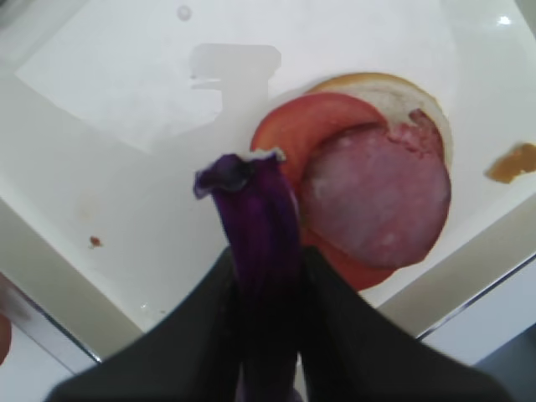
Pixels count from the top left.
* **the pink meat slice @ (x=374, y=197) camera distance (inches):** 6.5
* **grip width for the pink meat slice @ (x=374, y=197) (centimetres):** 6.0
